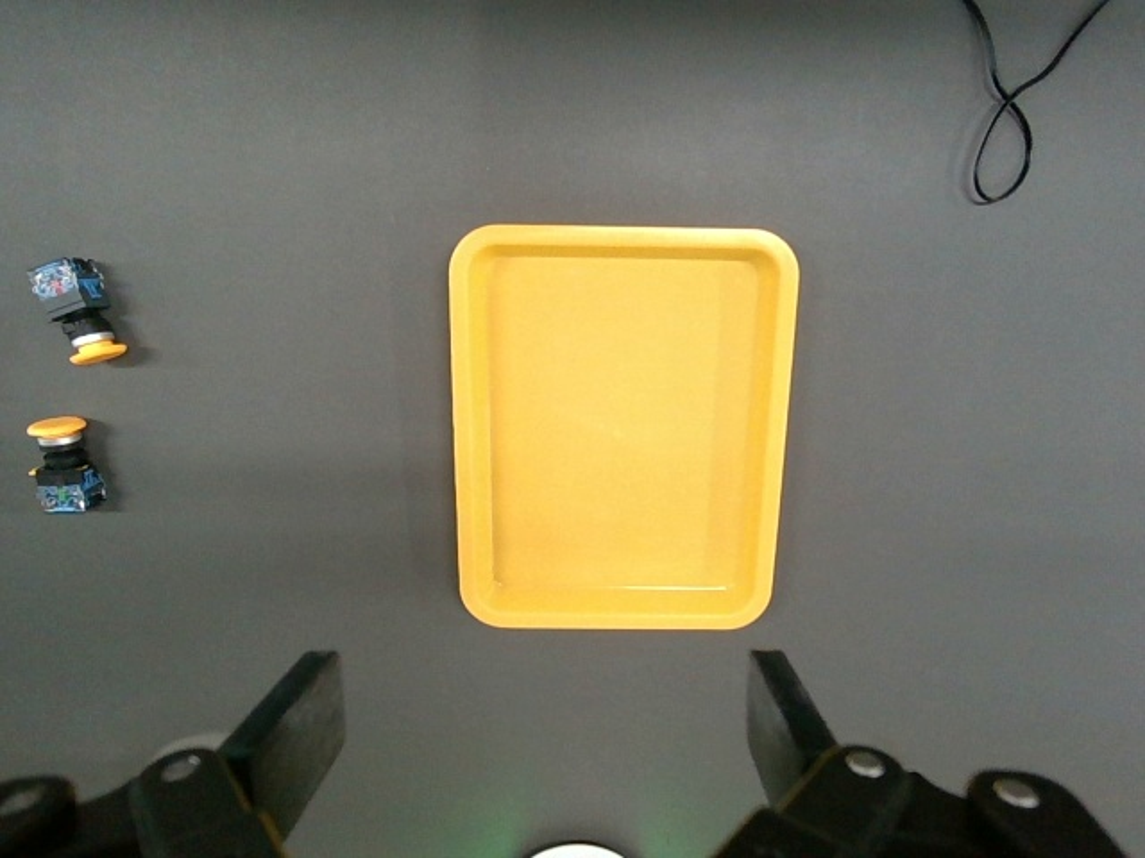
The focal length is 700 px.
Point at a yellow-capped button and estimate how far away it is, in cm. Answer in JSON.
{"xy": [104, 349], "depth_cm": 54.6}
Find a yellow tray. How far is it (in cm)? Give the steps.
Pixel: (621, 353)
Endpoints: (618, 628), (624, 227)
Apparent size = √((624 − 618)² + (628 − 227)²) = 401 px
Physical size ≈ 33.4 cm
Depth = focal length × physical size ÷ apparent size = 700 × 33.4 ÷ 401 = 58.3 cm
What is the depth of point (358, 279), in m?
0.554
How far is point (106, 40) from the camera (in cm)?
51.2
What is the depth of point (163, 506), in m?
0.603
